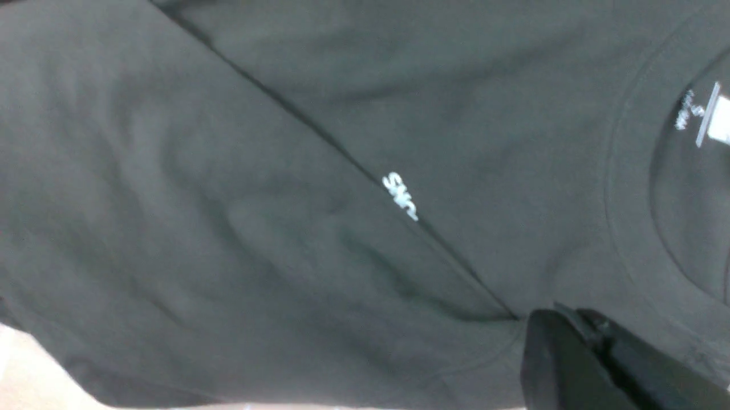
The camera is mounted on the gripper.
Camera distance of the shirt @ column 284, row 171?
It's 27.4 cm away.
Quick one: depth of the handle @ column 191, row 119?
I don't see any handle in this image.
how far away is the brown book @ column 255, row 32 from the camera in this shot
The camera can't see the brown book from here.
